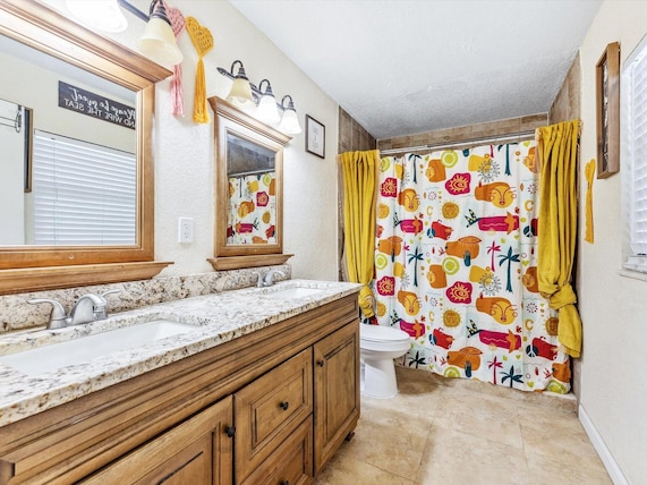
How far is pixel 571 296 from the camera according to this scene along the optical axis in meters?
1.86

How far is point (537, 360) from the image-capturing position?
203 centimetres

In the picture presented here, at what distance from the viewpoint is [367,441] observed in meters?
1.68

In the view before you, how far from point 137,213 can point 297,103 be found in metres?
1.36

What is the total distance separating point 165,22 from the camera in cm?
114

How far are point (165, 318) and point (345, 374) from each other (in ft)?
2.85

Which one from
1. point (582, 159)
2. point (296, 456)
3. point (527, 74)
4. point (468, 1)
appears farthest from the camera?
point (527, 74)

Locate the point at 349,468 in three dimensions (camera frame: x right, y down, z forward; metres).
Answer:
(0.13, 1.08, 1.49)

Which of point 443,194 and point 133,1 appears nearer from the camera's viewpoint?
point 133,1

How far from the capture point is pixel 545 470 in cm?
143

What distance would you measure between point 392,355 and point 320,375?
0.91 m

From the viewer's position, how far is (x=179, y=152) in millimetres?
1374

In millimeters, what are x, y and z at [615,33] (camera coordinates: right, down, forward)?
(1310, -935, 1347)

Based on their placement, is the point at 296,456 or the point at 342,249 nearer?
the point at 296,456

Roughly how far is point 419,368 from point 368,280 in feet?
2.55

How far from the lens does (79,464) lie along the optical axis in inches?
22.8

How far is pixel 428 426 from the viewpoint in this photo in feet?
5.90

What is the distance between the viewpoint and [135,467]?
2.18 feet

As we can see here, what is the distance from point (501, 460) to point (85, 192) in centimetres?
214

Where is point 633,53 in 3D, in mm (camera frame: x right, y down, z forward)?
(1220, -740, 1178)

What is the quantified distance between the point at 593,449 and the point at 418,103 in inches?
99.2

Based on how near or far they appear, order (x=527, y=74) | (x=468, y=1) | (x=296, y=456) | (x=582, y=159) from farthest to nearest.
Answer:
(x=527, y=74) > (x=582, y=159) > (x=468, y=1) > (x=296, y=456)

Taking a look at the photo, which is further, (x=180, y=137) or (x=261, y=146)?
(x=261, y=146)
